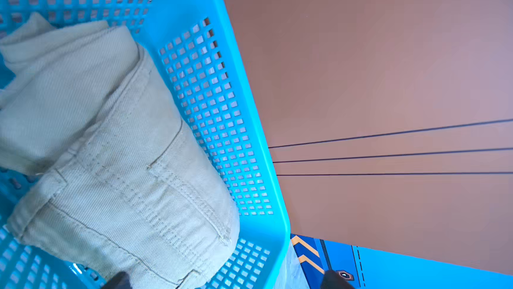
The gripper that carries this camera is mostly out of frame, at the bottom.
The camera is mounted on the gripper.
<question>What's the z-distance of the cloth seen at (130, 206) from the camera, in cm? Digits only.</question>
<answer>16.8</answer>
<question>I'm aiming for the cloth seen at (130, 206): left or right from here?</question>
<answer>left</answer>
